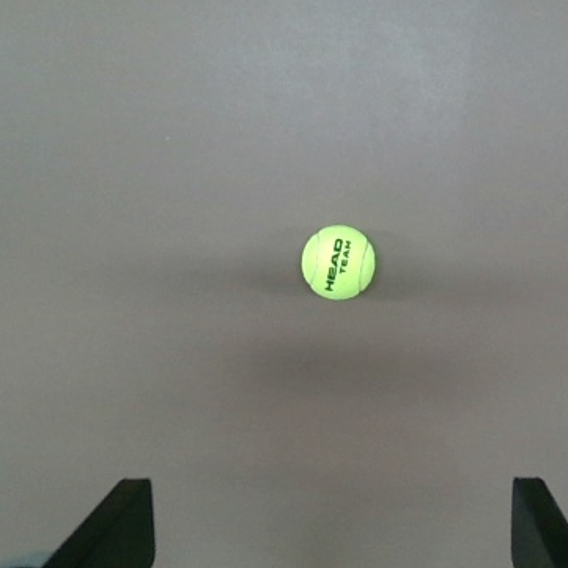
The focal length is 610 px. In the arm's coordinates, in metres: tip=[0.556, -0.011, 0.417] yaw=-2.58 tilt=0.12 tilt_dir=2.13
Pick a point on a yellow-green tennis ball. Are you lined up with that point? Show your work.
Yellow-green tennis ball: at (339, 257)
Where the gripper would land: (360, 240)
Gap right in the image: about -0.019 m
Gap up in the image: about -0.012 m
Image right, in the arm's axes = (cos(yaw), sin(yaw)) = (cos(-2.58), sin(-2.58)) = (-0.846, -0.533)
Image up, in the arm's axes = (-sin(yaw), cos(yaw)) = (0.533, -0.846)
Move = gap right * image right + gap up * image up = -0.019 * (-0.846, -0.533) + (-0.012) * (0.533, -0.846) = (0.010, 0.020) m
New position = tip + move = (0.556, -0.011) + (0.010, 0.020) = (0.566, 0.009) m
Distance to move = sqrt(0.010^2 + 0.020^2) = 0.022 m
Lined up (within 0.02 m)? 0.022 >= 0.02, so no
